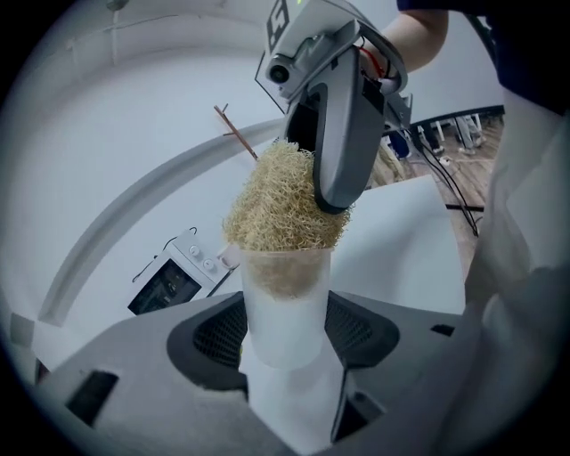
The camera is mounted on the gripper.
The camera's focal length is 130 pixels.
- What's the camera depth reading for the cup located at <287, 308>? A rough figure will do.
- 3 in
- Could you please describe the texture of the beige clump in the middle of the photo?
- Tangled and fibrous
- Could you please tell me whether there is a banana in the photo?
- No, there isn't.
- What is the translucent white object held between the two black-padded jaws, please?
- It is a plastic cup.
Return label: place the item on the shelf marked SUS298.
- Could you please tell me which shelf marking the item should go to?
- SUS298
